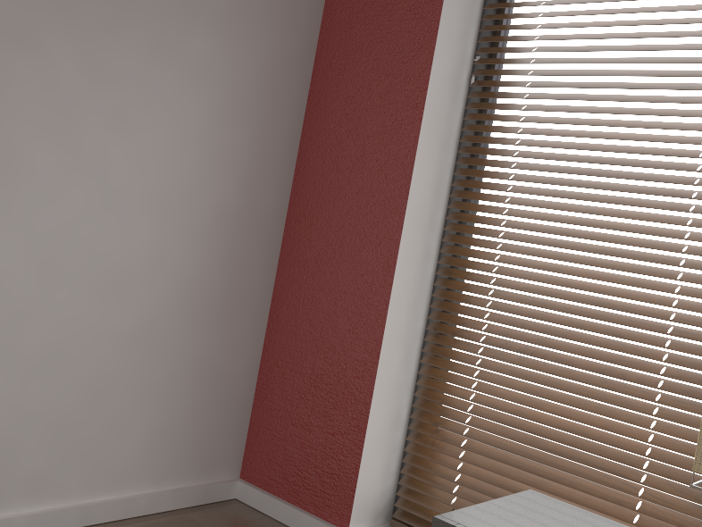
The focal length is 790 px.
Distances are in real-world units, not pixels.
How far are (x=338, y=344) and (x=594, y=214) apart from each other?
0.87 metres

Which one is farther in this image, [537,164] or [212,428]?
[212,428]

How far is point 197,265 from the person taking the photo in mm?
2446

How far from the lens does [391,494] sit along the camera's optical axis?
8.28ft

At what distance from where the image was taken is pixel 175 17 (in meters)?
2.25

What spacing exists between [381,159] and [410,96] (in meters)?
0.21

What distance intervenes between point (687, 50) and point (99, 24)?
1.53 meters

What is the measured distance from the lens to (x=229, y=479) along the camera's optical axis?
269 centimetres

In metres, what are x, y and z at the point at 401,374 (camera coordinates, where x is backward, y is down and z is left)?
(-2.46, 0.34, -0.16)

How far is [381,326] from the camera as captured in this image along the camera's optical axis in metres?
2.37

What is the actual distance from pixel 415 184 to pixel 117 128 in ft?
2.82

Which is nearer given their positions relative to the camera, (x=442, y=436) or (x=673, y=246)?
(x=673, y=246)

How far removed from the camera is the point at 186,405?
2.50 m

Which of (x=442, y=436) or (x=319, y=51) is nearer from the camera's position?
(x=442, y=436)

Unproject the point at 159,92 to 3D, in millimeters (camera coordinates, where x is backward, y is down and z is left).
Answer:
(-2250, -482, 539)

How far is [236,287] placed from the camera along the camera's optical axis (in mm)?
2573

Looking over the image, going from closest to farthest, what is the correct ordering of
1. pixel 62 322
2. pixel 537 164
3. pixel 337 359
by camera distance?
1. pixel 62 322
2. pixel 537 164
3. pixel 337 359

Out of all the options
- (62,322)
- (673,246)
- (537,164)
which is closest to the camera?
(673,246)

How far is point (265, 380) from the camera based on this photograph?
2.68m

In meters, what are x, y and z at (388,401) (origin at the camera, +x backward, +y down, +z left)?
(-2.43, 0.42, -0.11)

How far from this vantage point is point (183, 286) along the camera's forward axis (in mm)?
2418

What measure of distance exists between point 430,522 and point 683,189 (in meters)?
1.23

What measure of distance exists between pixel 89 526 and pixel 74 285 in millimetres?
693
